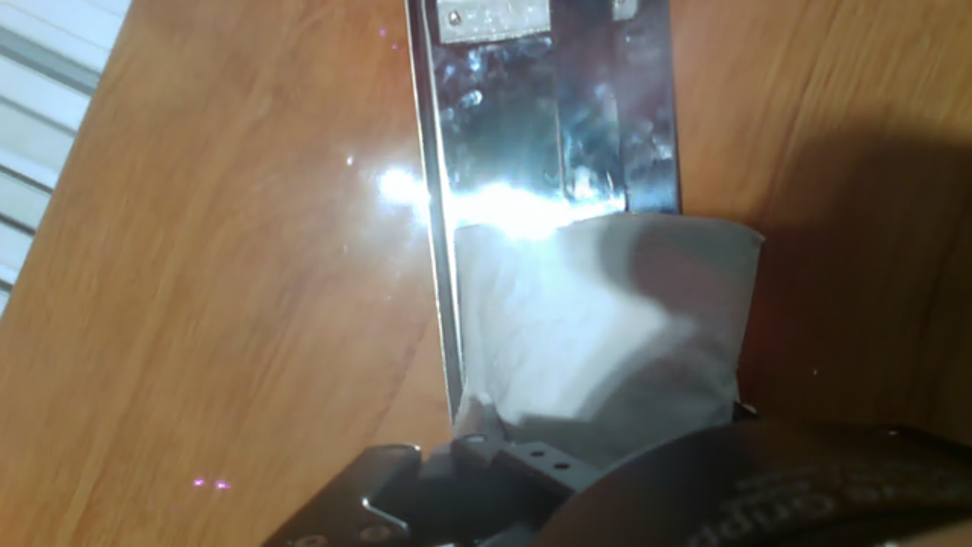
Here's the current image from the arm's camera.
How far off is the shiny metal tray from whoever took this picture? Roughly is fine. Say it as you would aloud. twenty-eight centimetres
